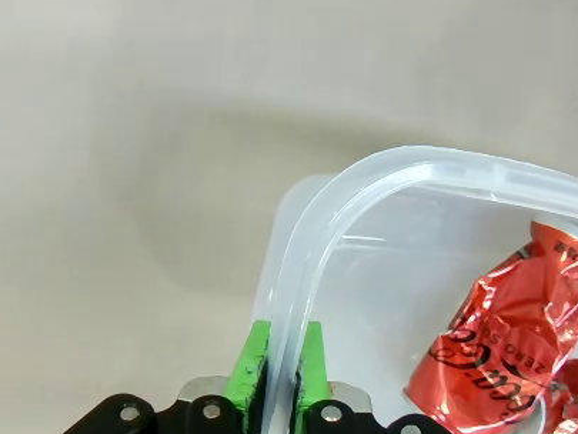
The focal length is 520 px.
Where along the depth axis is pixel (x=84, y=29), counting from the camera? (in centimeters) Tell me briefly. From where the picture was taken, pixel (x=84, y=29) is about 27cm away.
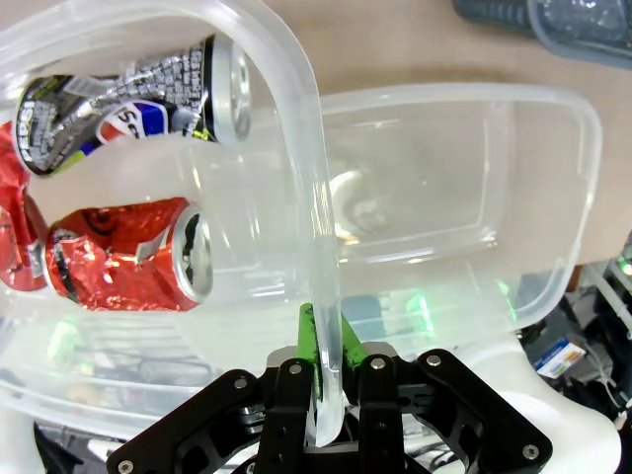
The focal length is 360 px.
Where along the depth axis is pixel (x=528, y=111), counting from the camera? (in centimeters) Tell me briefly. From where the picture was taken, pixel (x=528, y=111) is about 27cm away.
